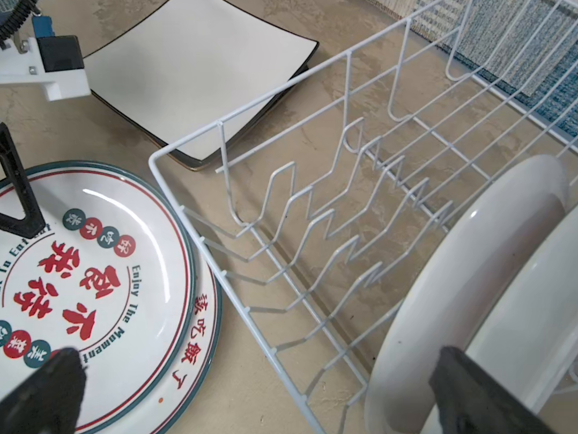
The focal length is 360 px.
<question>Ignoring the half of the frame that the plate @ (91, 286) is in, which half remains to look at, left or right?</question>
<answer>right</answer>
<question>If a marble started at the plate @ (91, 286) and rolled straight toward the right edge of the photo, would it cross the photo's centre line?</question>
<answer>yes</answer>
